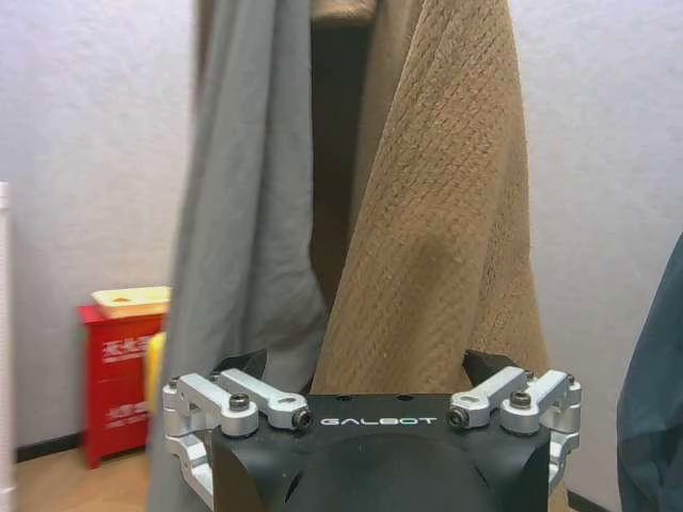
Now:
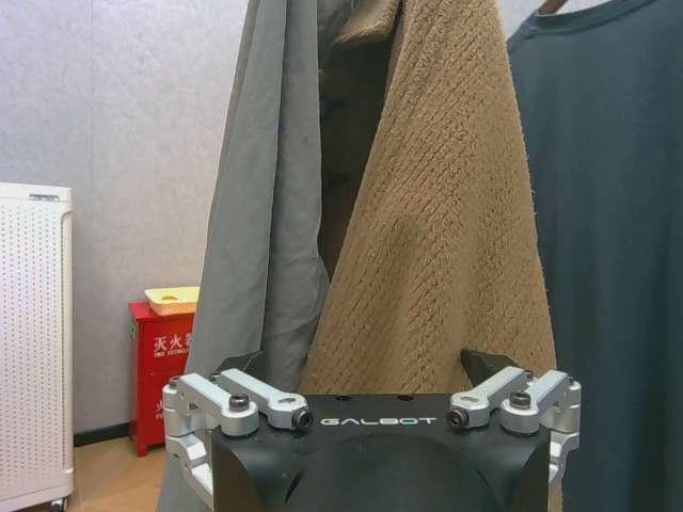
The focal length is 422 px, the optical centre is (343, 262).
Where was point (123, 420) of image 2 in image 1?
[71, 431]
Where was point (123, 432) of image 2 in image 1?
[71, 444]
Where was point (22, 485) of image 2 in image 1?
out of view
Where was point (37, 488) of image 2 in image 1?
out of view
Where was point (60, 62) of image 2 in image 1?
out of view
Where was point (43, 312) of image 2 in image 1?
out of view
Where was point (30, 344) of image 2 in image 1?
out of view
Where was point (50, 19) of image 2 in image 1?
out of view
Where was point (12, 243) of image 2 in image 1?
out of view
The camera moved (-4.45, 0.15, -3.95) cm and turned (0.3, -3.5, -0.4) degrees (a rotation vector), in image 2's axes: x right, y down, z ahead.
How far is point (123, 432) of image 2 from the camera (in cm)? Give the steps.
Same point in image 1: (71, 444)
Lens distortion: small
Corrected for the turn = (71, 444) rotated by (-0.3, 3.5, 0.4) degrees = (104, 438)
Parallax in x = 104 - 123 = -19 px
Pixels from centre = 104 - 343 = -239 px
Depth = (focal length * move right - pixels from centre * move ahead) / parallax = (422 * (-4.45) - (-239) * (-3.95)) / (-19) = (-1877.9 - 944.05) / (-19) = -2821.95 / (-19) = 148.5 cm
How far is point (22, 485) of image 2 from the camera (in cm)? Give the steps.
Same point in image 1: out of view, so can't triangulate
Estimated depth ~ 105.3 cm
